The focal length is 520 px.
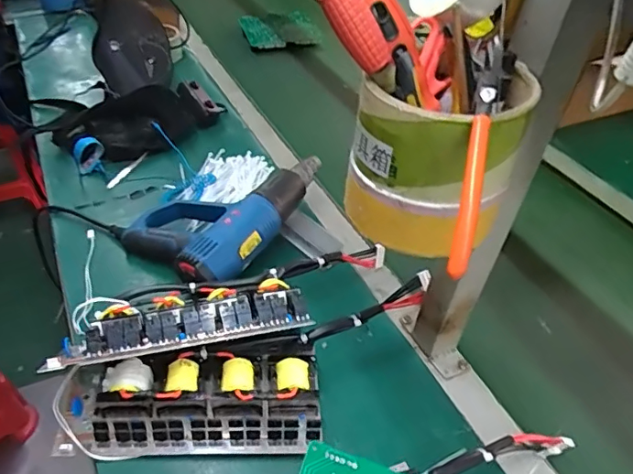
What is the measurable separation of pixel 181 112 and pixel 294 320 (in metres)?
0.616

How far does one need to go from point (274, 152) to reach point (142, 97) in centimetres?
28.3

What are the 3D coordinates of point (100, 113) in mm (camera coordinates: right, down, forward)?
(-428, -244, 996)

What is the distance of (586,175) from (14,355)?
1472 millimetres

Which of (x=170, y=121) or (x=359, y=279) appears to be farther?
(x=170, y=121)

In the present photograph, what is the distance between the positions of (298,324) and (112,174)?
1.675ft

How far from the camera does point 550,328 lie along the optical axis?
71.5 cm

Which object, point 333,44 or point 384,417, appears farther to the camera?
point 333,44

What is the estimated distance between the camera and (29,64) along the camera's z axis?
1.141 meters

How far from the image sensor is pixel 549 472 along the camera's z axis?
1.803ft

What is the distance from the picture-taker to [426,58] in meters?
0.428

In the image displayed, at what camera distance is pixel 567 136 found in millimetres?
1083

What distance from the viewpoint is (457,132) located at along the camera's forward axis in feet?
1.181

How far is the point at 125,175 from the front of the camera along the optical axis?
893 mm

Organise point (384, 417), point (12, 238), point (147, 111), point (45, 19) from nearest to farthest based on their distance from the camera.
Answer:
point (384, 417) < point (147, 111) < point (45, 19) < point (12, 238)

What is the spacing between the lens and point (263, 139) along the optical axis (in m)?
1.056

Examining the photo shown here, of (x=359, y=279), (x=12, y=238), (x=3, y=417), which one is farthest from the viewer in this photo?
(x=12, y=238)

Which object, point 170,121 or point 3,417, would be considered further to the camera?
point 3,417

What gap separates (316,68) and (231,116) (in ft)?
1.241

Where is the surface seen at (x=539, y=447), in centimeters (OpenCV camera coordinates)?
(22.9, 22.0, 55.3)

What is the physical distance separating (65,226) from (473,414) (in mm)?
654

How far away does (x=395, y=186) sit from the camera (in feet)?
1.303

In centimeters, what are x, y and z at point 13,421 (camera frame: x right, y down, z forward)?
(-75.2, 45.8, 119.2)
